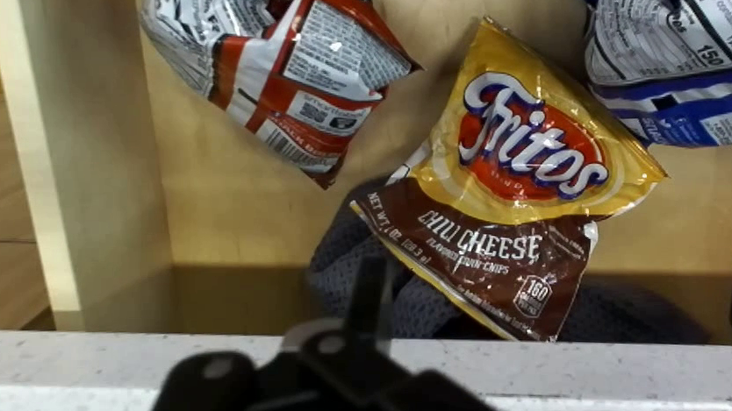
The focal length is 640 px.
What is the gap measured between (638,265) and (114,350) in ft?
0.864

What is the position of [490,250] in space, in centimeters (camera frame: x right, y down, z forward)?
(5.8, 2.1, 29.5)

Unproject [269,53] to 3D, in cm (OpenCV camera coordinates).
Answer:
(-3.4, -5.5, 23.5)

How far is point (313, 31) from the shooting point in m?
0.233

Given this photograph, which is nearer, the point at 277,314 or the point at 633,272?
the point at 633,272

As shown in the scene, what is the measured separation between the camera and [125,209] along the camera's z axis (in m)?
0.335

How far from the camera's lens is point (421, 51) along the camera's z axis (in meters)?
0.326

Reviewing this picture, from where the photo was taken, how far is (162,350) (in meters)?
0.251

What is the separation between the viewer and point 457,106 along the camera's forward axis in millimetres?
301

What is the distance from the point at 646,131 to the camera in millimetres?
284

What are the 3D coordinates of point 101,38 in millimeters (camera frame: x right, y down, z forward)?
(-120, -77, 312)

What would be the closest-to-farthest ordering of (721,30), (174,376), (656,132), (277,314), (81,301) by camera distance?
(174,376)
(721,30)
(656,132)
(81,301)
(277,314)

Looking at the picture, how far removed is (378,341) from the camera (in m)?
0.119

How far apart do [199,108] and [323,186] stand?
77 mm

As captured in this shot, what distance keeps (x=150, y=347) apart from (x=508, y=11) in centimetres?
22.2

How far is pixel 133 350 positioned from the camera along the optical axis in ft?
0.828

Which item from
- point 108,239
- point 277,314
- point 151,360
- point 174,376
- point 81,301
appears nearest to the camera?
point 174,376

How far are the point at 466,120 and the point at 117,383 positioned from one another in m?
0.179

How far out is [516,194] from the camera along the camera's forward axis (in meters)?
0.304

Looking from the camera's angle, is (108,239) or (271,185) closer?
(108,239)

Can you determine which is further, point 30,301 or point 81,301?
point 30,301

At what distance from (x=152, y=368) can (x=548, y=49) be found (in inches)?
9.06
